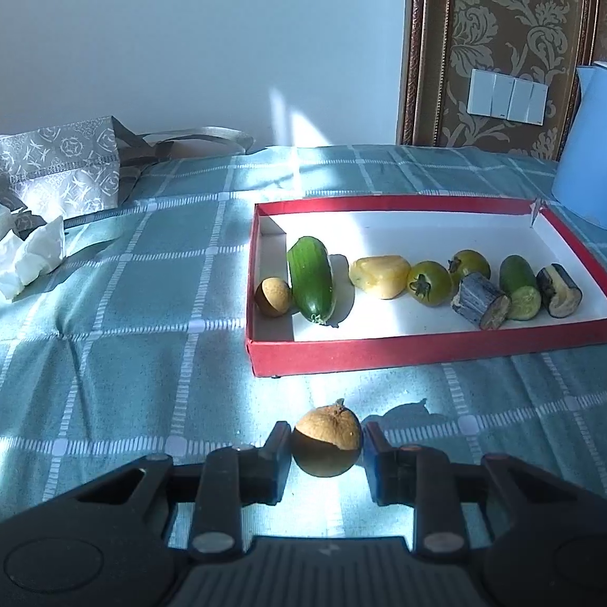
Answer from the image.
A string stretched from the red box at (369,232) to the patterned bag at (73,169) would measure 37 centimeters.
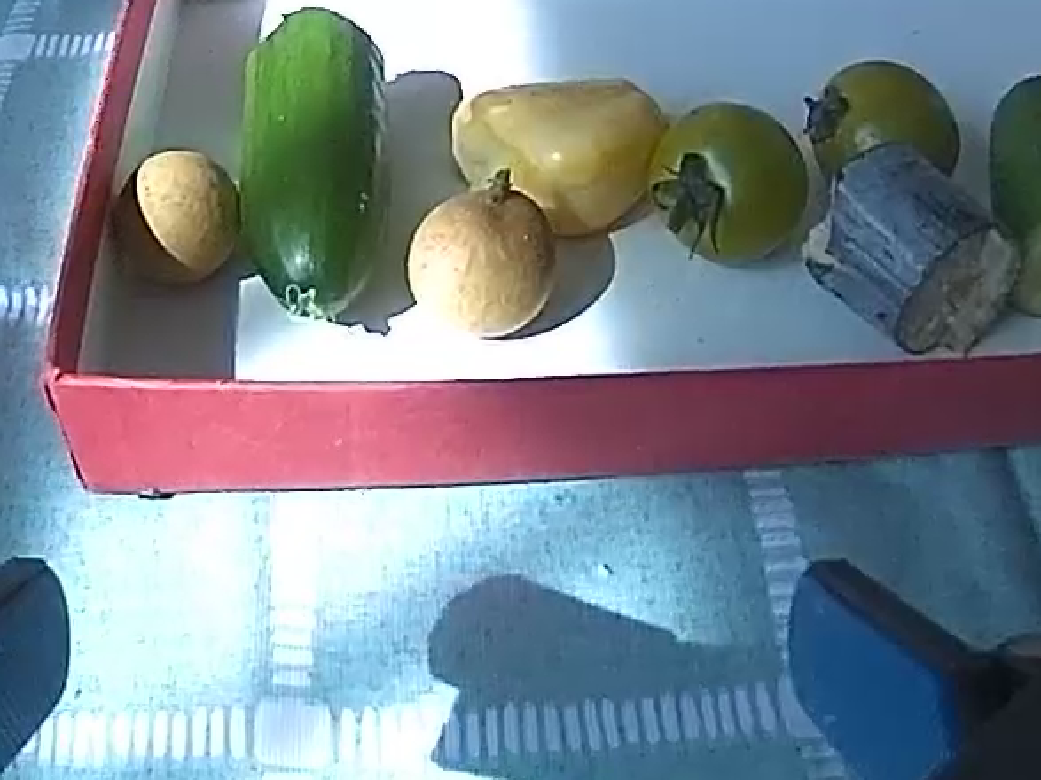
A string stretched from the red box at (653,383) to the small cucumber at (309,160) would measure 9 centimeters.
